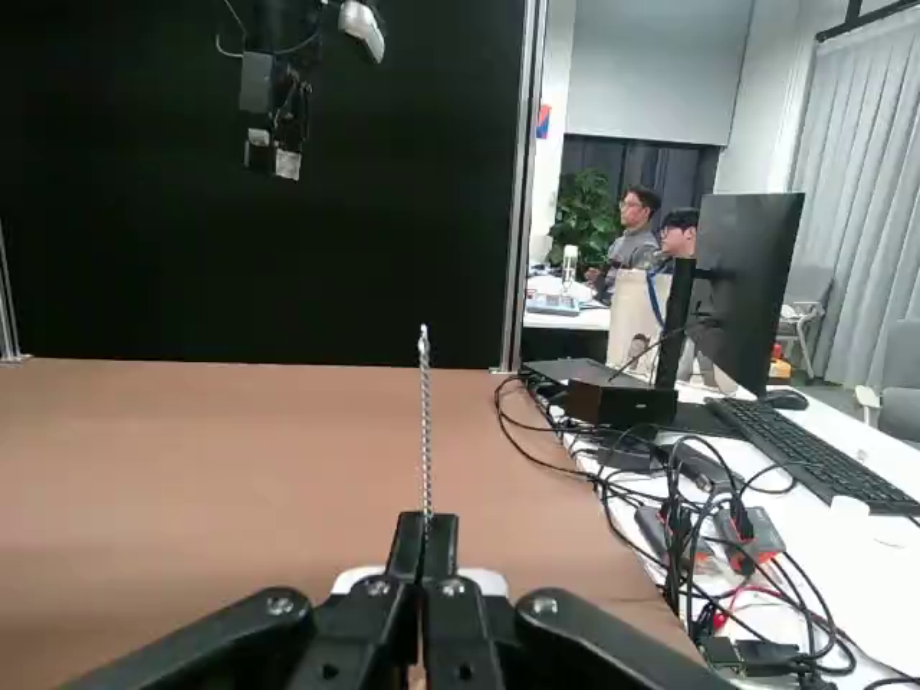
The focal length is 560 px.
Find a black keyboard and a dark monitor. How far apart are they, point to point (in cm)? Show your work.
Black keyboard: at (828, 473), depth ≈ 88.1 cm
Dark monitor: at (745, 233), depth ≈ 99.2 cm
Difference in the image plane ≈ 41.3 cm
Depth difference = 99.2 - 88.1 = 11.1 cm
Total distance = √(difference in the image plane² + depth difference²) = √(41.3² + 11.1²) = 42.8 cm
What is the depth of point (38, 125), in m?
1.136
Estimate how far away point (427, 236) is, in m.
1.280
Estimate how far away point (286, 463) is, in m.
0.834
